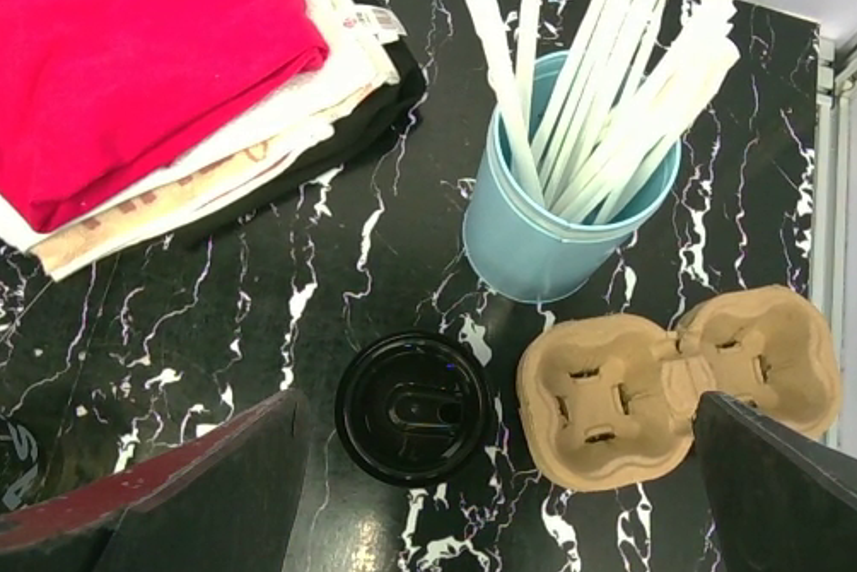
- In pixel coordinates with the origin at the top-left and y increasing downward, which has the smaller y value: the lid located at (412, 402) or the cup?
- The cup
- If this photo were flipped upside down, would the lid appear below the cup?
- No
